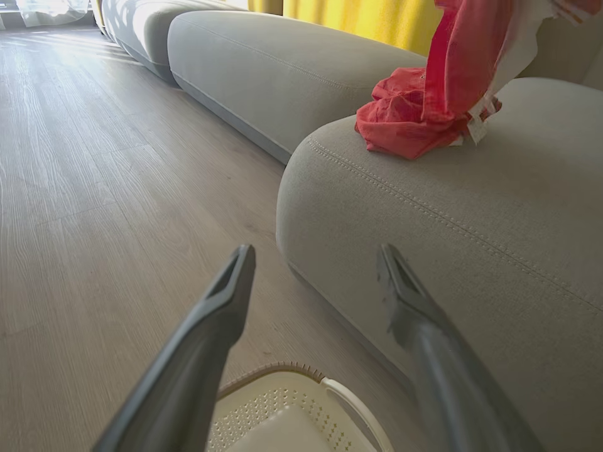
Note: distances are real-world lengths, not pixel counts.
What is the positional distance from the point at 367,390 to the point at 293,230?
0.295 metres

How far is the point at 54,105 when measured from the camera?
1.320 meters

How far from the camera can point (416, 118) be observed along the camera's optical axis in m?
0.362

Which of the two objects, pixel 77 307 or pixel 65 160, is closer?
pixel 77 307

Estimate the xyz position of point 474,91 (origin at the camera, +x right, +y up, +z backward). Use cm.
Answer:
(19.6, 15.3, -32.7)

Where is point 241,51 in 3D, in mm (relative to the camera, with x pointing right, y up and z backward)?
(-189, 549, -955)

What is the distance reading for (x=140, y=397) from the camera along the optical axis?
0.209 feet

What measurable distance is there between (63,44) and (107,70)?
789 millimetres

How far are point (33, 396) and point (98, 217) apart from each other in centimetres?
43.8

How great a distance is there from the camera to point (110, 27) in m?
2.012

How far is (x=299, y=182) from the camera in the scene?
466 millimetres

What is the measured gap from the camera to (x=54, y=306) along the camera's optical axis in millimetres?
598

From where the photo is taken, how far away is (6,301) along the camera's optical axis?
0.598 metres

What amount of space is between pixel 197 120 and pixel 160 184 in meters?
0.490

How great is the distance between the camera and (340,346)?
56.3cm

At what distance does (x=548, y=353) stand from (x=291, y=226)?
0.367m

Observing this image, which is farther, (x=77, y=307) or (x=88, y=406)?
(x=77, y=307)

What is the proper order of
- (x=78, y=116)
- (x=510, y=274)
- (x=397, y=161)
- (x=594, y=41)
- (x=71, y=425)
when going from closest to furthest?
(x=510, y=274), (x=397, y=161), (x=71, y=425), (x=594, y=41), (x=78, y=116)

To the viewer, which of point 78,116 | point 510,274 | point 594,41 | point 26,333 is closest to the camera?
point 510,274

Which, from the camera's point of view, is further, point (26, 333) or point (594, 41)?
point (594, 41)

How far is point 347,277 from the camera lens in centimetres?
44.1

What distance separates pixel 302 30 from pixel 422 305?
117.8cm

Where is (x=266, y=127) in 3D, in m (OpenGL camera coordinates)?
(-0.109, 0.304, -0.939)
